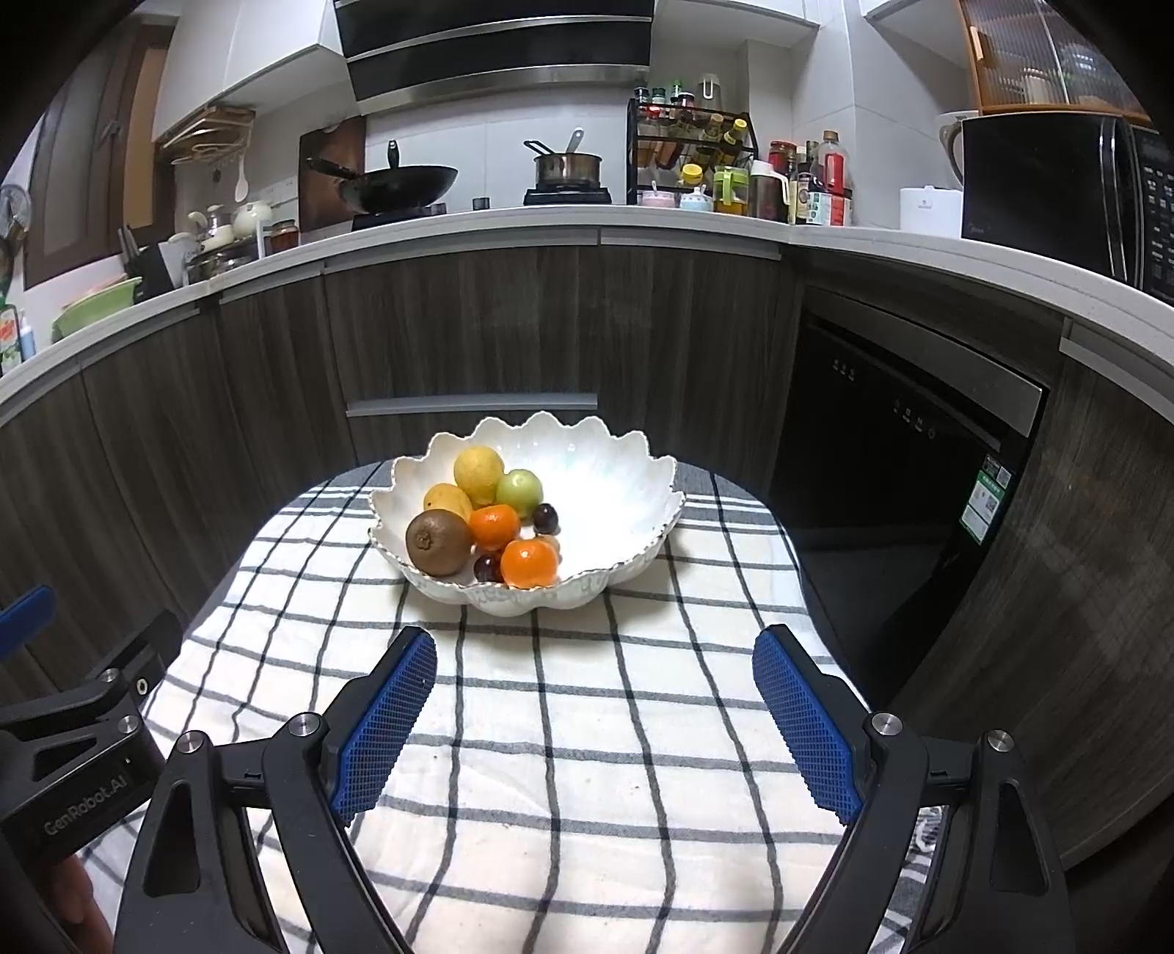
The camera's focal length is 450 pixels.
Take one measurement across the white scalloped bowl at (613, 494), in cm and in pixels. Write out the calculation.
Physical size ≈ 27.0 cm
Edges: (369, 533), (683, 494)
Size in pixels = √((683 - 369)² + (533 - 494)²) = 316 px
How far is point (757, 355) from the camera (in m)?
0.861
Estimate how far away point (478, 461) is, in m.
0.447
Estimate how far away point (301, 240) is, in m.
1.115
